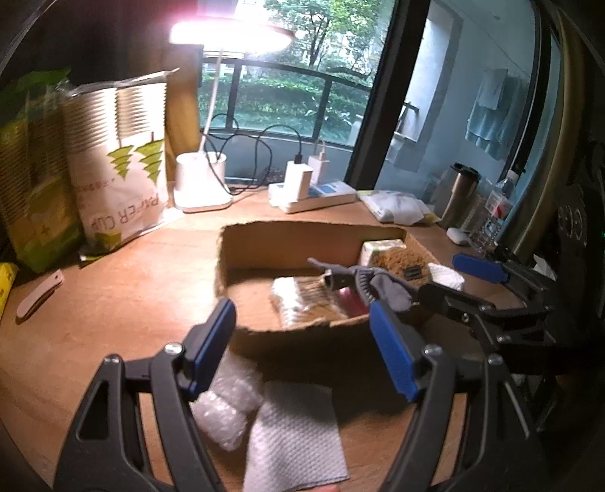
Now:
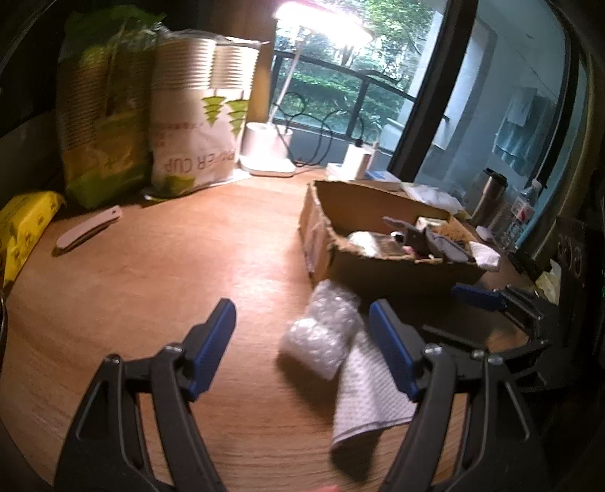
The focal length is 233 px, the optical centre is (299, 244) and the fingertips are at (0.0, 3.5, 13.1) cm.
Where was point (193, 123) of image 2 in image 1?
[104, 181]
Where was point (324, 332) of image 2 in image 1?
[221, 409]
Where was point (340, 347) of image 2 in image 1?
[236, 423]
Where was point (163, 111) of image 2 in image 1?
[77, 173]
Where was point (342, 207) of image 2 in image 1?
[265, 248]
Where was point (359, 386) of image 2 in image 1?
[258, 461]
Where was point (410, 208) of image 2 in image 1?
[352, 234]
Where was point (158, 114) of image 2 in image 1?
[74, 176]
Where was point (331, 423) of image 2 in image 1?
[242, 486]
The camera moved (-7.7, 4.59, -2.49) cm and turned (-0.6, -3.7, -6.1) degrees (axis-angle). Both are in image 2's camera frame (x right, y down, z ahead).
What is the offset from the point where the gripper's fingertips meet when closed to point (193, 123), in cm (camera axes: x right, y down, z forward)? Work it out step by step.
Same point in image 1: (104, 181)
Lens distortion: too large to triangulate
Estimated depth ≈ 22.8 cm
Right of the camera ≈ -12.7 cm
Down from the camera ≈ -14.3 cm
From the fingertips = (right, down, depth) - fingertips = (-12.7, -14.3, 22.8) - (0.0, 3.5, 13.1) = (-12.7, -17.8, 9.7) cm
If I closed now, would that point be between the fingertips? no
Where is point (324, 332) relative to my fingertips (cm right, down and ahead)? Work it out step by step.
Same point in image 1: (221, 409)
Lens distortion: too large to triangulate
Estimated depth ≈ 15.6 cm
Right of the camera ≈ 1.8 cm
Down from the camera ≈ 6.3 cm
From the fingertips = (right, down, depth) - fingertips = (1.8, 6.3, 15.6) - (0.0, 3.5, 13.1) = (1.8, 2.8, 2.5) cm
If I closed now, would that point be between the fingertips? no
